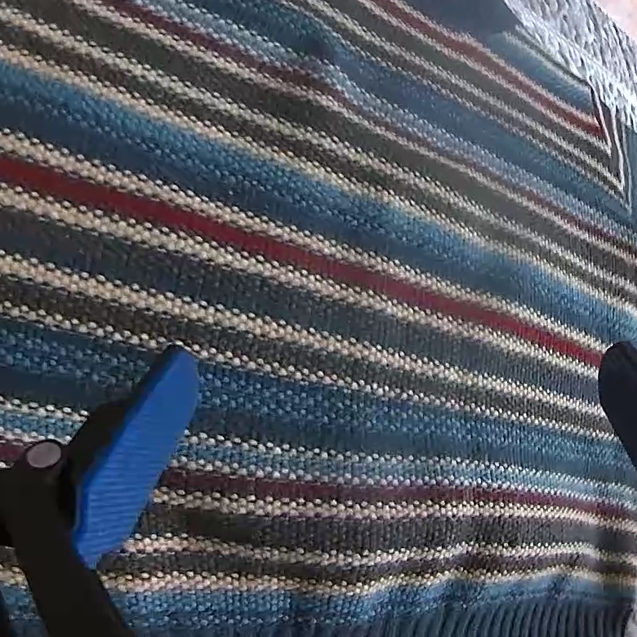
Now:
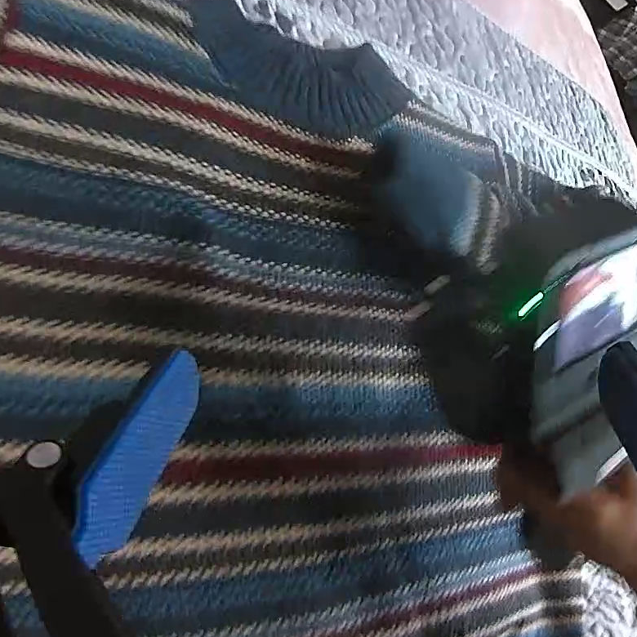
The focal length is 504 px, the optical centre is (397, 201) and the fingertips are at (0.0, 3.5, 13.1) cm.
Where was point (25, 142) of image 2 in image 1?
out of view
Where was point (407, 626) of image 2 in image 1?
[457, 508]
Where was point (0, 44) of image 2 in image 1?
out of view
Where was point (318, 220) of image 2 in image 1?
[429, 83]
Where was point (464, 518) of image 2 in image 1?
[535, 411]
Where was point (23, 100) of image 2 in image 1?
out of view
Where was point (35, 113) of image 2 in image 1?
out of view
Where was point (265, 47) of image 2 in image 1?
out of view
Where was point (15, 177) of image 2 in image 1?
out of view
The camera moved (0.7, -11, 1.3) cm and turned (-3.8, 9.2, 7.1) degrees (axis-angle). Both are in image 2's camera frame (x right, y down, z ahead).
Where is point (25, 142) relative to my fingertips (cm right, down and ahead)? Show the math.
In image 1: out of view, so can't triangulate
Estimated depth ≈ 19.1 cm
Right of the camera ≈ -17.8 cm
Down from the camera ≈ -2.8 cm
From the fingertips = (right, down, depth) - fingertips = (-17.8, -2.8, 19.1) - (0.0, 3.5, 13.1) = (-17.8, -6.3, 6.0) cm
Between the fingers? no
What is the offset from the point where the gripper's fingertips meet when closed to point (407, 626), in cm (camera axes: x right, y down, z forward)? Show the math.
In image 1: (457, 508)
Lens distortion: too large to triangulate
Estimated depth ≈ 21.6 cm
Right of the camera ≈ 0.5 cm
Down from the camera ≈ 24.9 cm
From the fingertips = (right, down, depth) - fingertips = (0.5, 24.9, 21.6) - (0.0, 3.5, 13.1) = (0.5, 21.4, 8.5) cm
Between the fingers? no
